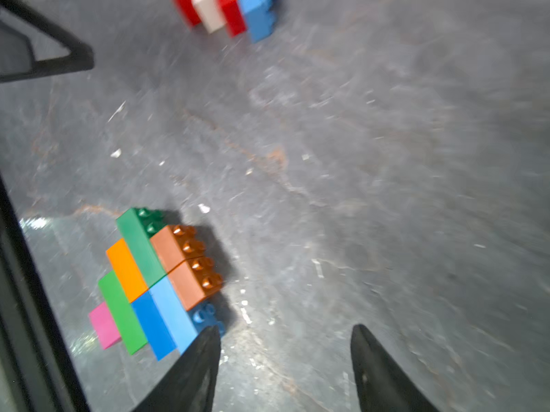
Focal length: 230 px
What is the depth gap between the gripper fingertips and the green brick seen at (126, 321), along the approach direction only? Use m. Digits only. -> 0.066
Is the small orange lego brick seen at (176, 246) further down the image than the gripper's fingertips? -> no
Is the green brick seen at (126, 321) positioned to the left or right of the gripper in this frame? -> left
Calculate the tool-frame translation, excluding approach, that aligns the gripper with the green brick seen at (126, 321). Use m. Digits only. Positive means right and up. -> [-0.130, -0.076]
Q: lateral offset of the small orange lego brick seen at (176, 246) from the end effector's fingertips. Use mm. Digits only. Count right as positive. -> -87
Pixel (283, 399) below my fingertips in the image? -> yes
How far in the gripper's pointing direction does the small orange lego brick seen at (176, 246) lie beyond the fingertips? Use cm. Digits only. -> 8.9
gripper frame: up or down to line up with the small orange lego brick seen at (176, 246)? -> down
